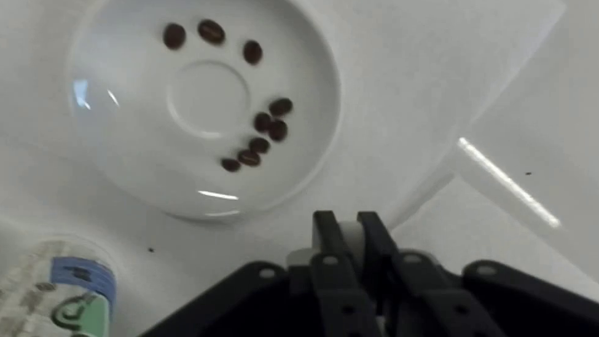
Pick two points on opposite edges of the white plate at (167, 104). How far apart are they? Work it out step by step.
True size ≈ 12.2 cm
Edges: (71, 105), (338, 75)
Apparent size = √((338 - 71)² + (105 - 75)²) = 269 px
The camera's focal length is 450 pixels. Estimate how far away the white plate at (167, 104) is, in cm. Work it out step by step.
Distance = focal length · true size / apparent size = 450 · 12.2 / 269 = 20.4 cm
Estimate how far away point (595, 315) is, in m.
0.102
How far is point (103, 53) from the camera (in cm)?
19.7
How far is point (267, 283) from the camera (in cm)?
11.4
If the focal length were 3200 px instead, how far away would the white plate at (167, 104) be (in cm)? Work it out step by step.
Distance = focal length · true size / apparent size = 3200 · 12.2 / 269 = 145.1 cm
